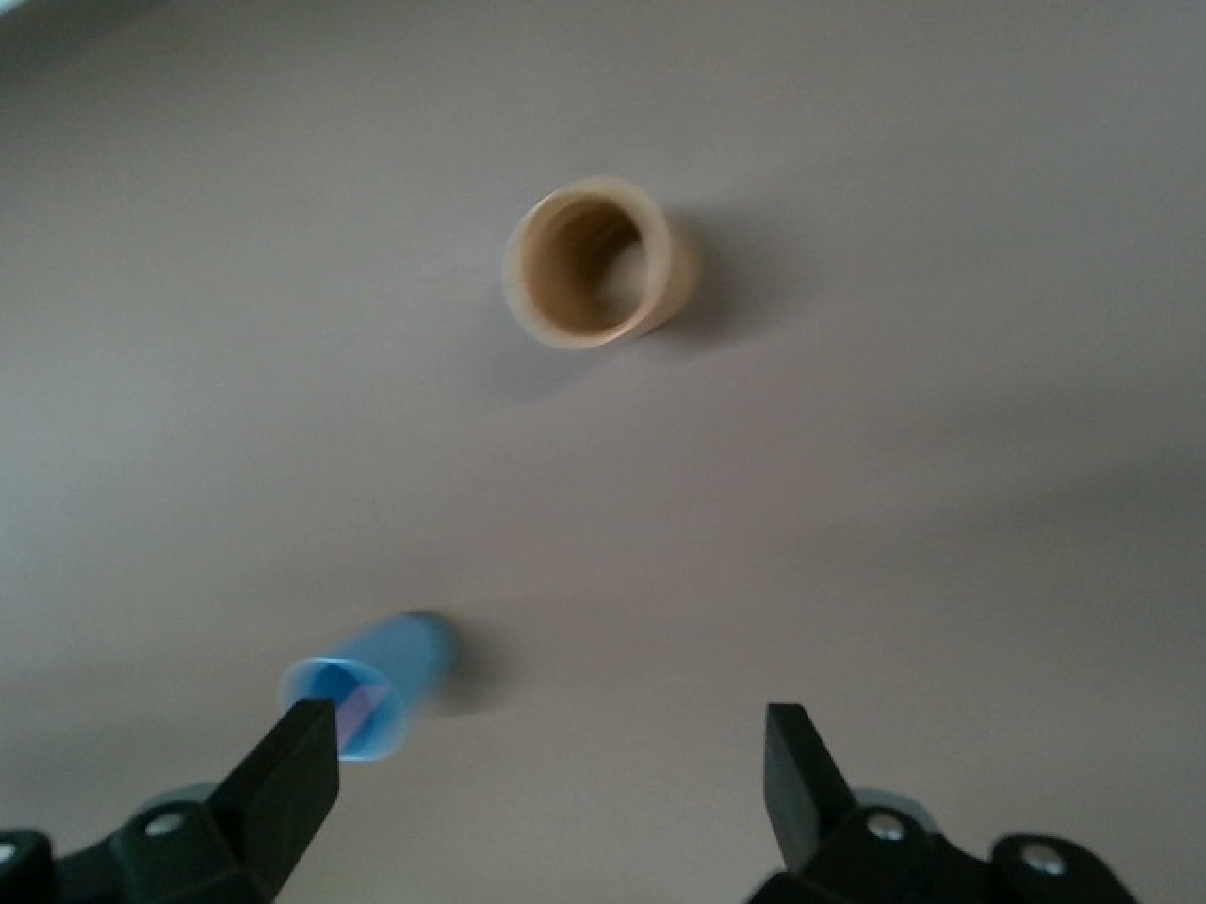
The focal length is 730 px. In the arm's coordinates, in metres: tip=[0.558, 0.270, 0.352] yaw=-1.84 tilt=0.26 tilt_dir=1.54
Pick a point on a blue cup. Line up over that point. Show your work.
Blue cup: pixel (379, 677)
Spot straight below the gripper: (718, 452)
Offset right in the image ≈ -0.216 m
Offset up in the image ≈ -0.148 m
Image right, in the arm's axes = (cos(yaw), sin(yaw)) = (cos(-1.84), sin(-1.84)) = (-0.266, -0.964)
Image up, in the arm's axes = (-sin(yaw), cos(yaw)) = (0.964, -0.266)
Move = offset right * image right + offset up * image up = -0.216 * (-0.266, -0.964) + (-0.148) * (0.964, -0.266) = (-0.085, 0.248) m
Goal = tip + move = (0.558, 0.270) + (-0.085, 0.248) = (0.473, 0.518) m
Distance to move = sqrt((-0.085)^2 + 0.248^2) = 0.262 m
Lined up before the move (within 0.02 m)? 0.262 >= 0.02, so no
